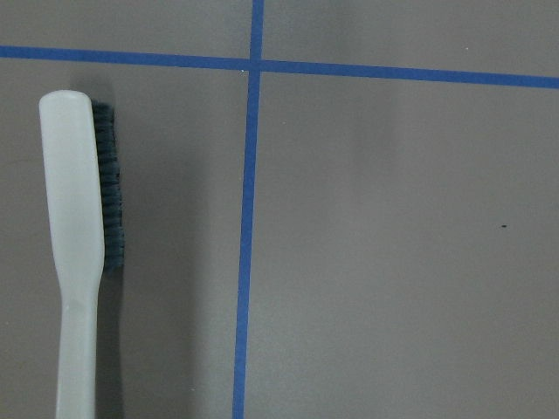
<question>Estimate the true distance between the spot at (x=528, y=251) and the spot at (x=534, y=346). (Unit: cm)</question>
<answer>8.8 centimetres</answer>
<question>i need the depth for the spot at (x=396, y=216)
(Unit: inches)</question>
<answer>14.2 inches</answer>
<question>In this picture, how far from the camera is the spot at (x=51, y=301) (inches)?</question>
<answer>13.8 inches</answer>
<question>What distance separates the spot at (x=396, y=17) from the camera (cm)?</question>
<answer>35.5 centimetres</answer>
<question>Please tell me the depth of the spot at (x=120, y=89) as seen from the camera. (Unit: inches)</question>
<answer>13.7 inches</answer>
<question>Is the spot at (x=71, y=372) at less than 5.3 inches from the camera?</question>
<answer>no</answer>
